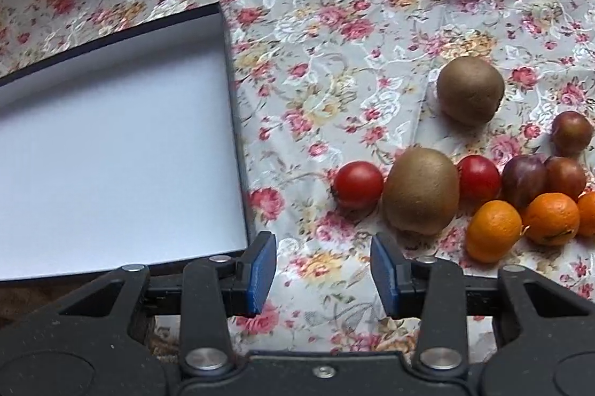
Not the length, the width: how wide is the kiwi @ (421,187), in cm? 5.0 cm
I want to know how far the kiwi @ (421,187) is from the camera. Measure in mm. 248 mm
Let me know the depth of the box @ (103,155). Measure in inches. 12.2 in
